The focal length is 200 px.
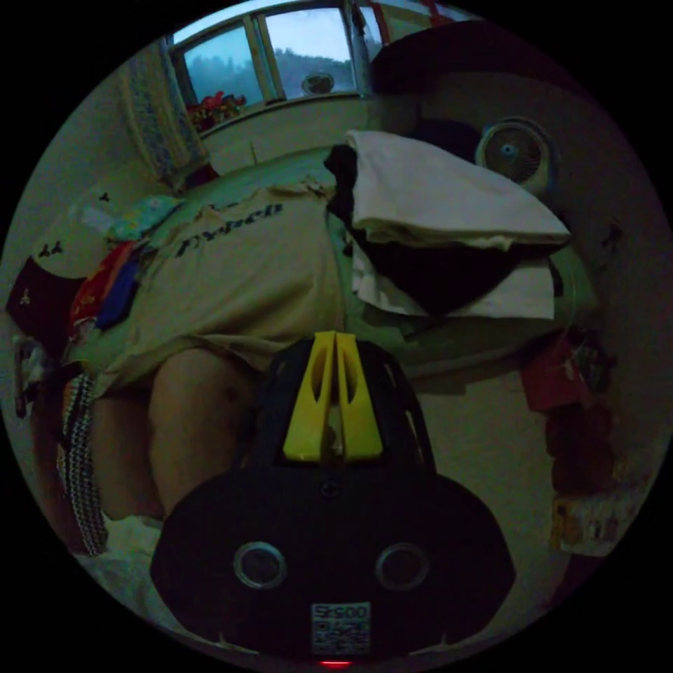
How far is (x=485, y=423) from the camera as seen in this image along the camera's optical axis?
2.410 ft

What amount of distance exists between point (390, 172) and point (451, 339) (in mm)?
305

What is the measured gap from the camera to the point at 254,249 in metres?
0.504

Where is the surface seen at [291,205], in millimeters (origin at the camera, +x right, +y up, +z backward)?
(-146, 473, -584)

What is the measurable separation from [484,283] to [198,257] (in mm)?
815

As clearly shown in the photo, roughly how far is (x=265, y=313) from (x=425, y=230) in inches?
13.05

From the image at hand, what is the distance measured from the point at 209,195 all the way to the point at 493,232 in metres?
1.789

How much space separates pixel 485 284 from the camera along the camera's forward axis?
0.243 metres

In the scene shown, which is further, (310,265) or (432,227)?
(310,265)

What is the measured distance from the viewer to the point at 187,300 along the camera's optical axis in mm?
471

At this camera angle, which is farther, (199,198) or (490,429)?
(199,198)

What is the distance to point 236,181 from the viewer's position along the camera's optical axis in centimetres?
112.3

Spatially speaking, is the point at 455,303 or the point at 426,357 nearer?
the point at 455,303

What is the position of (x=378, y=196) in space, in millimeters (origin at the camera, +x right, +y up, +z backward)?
(56, 182, -207)

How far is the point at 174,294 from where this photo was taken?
501 millimetres

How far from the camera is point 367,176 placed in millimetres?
217

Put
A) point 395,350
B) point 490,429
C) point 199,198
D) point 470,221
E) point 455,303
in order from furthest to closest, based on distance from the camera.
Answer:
point 199,198
point 490,429
point 395,350
point 455,303
point 470,221

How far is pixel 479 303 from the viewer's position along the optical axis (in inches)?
10.25

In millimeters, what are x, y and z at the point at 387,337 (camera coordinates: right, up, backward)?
(99, 7, -356)

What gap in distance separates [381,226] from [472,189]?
19.1 centimetres

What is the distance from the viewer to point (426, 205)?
0.208 metres

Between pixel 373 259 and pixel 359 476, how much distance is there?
287 millimetres

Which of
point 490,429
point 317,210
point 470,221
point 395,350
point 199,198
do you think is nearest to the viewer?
point 470,221
